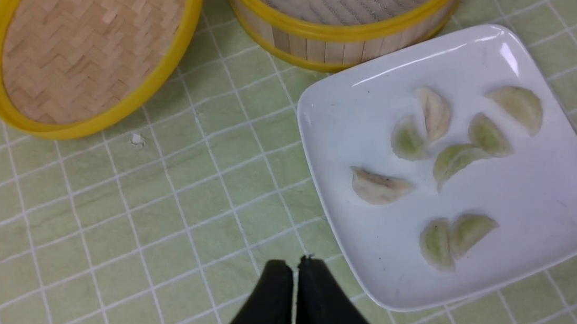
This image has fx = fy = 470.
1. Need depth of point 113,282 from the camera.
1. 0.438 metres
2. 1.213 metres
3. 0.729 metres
1. 0.438 metres
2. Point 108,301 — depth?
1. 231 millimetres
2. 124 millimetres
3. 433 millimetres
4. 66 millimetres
3. 433 millimetres
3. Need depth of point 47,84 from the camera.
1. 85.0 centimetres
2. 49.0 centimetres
2. 49.0 centimetres
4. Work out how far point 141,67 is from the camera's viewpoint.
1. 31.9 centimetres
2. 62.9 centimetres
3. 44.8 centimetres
3. 44.8 centimetres
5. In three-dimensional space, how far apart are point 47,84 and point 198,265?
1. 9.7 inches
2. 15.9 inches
1. 9.7 inches
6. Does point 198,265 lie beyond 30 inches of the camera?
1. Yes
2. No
2. No
